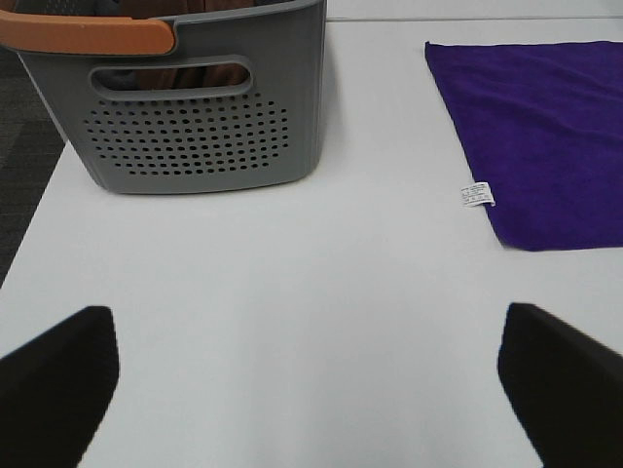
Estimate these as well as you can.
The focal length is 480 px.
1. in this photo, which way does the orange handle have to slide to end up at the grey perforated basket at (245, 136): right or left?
Right.
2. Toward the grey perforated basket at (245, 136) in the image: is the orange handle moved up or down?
Down.
